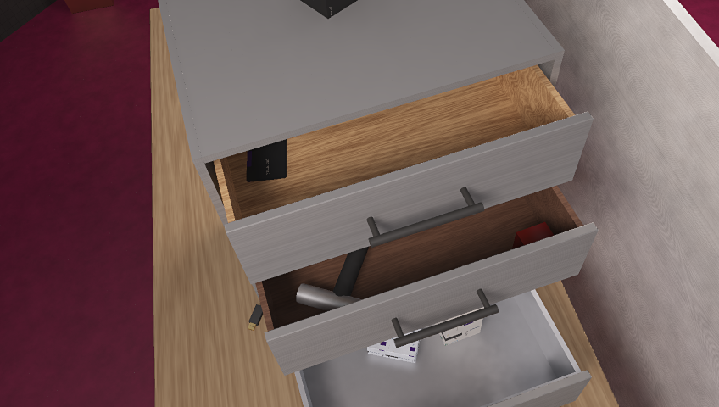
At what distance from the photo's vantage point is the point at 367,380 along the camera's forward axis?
102.1cm

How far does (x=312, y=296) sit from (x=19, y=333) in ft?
5.026

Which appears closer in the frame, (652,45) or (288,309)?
(288,309)

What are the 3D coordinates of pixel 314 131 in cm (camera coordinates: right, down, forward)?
(-6.2, -9.9, 83.8)

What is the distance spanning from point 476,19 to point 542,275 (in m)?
0.337

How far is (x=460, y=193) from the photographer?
0.700 metres

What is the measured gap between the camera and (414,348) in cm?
101.6

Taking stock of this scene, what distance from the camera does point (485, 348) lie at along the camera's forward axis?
103.6cm

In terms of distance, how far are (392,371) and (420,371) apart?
0.047 metres

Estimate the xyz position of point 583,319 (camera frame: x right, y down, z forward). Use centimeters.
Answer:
(56.9, 29.4, 153.2)

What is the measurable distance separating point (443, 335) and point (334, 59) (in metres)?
0.521

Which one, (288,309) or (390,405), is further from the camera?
(390,405)

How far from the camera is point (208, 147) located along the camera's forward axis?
2.193ft

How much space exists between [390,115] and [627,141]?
1.782 ft

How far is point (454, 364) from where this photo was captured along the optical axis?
1.025 m

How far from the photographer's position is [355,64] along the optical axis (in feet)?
2.383

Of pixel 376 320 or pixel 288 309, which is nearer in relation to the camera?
pixel 376 320

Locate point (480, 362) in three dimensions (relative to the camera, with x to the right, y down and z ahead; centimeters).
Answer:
(20.5, 27.0, 102.3)

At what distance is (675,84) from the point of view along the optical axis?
951 millimetres

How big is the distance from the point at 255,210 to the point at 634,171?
0.745 m

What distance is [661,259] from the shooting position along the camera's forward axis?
3.619 feet

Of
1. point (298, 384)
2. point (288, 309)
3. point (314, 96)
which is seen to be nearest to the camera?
point (314, 96)

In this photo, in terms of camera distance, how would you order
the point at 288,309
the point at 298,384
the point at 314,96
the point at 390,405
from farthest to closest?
the point at 390,405 > the point at 298,384 > the point at 288,309 > the point at 314,96
